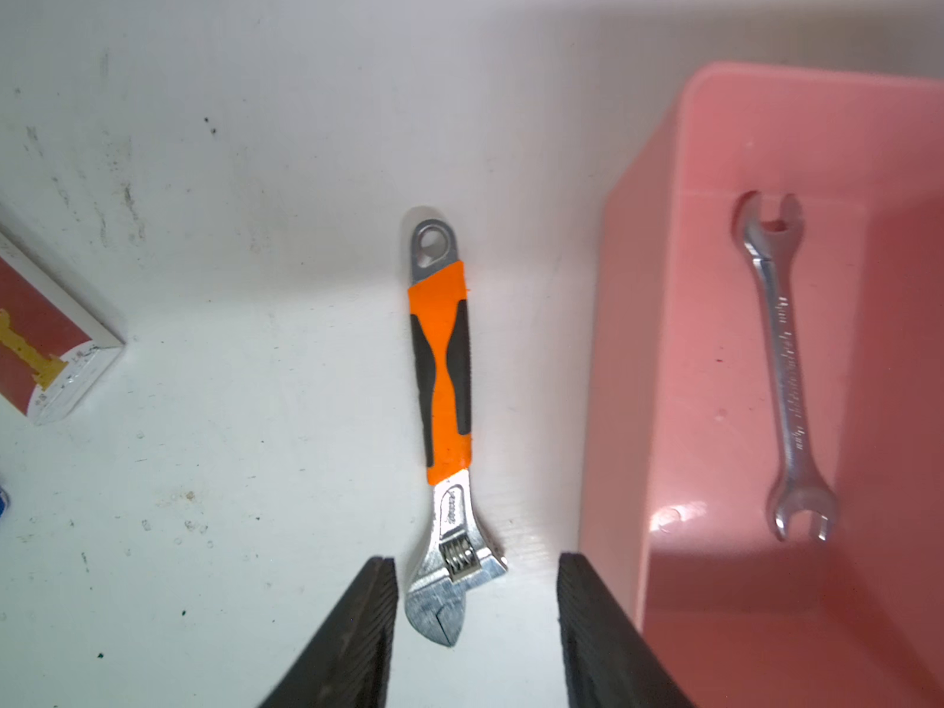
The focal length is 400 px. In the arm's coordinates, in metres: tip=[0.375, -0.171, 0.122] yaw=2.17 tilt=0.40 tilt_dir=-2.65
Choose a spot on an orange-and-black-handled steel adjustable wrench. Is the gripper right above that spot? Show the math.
Orange-and-black-handled steel adjustable wrench: pixel (442, 368)
Spot straight below the gripper: (472, 442)
Gap right in the image ≈ -0.014 m
Gap up in the image ≈ 0.035 m
Image right, in the arm's axes = (cos(yaw), sin(yaw)) = (cos(2.17), sin(2.17)) = (-0.564, 0.826)
Image up, in the arm's axes = (-sin(yaw), cos(yaw)) = (-0.826, -0.564)
Move = gap right * image right + gap up * image up = -0.014 * (-0.564, 0.826) + 0.035 * (-0.826, -0.564) = (-0.021, -0.031) m
Target = tip + move = (0.375, -0.171) + (-0.021, -0.031) = (0.354, -0.202) m
Distance to move = sqrt((-0.021)^2 + (-0.031)^2) = 0.037 m
Lined up (within 0.02 m)? 0.037 >= 0.02, so no
